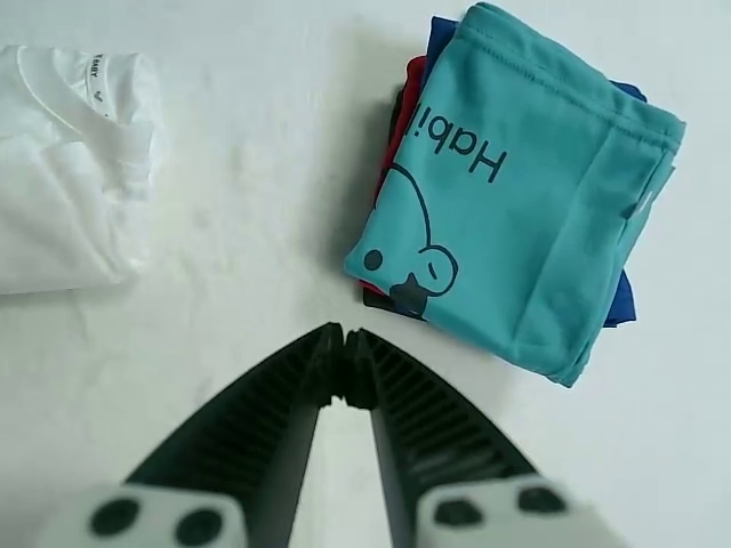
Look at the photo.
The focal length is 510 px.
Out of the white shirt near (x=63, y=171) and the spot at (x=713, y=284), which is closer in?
Of the white shirt near (x=63, y=171) and the spot at (x=713, y=284), nearest the camera position is the white shirt near (x=63, y=171).
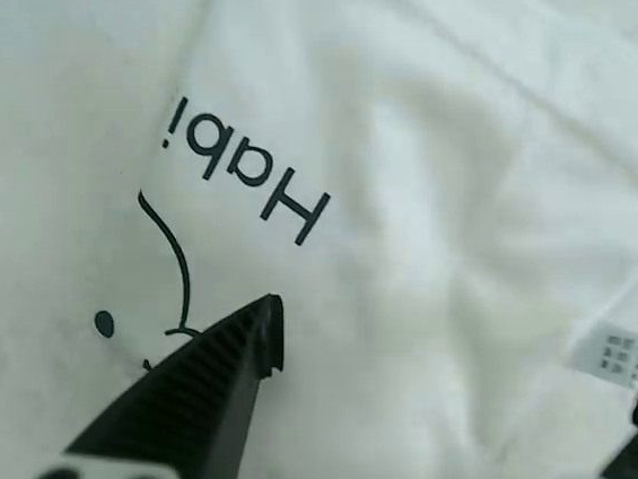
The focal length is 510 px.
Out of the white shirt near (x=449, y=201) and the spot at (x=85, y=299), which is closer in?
Of the white shirt near (x=449, y=201) and the spot at (x=85, y=299), nearest the camera position is the white shirt near (x=449, y=201).
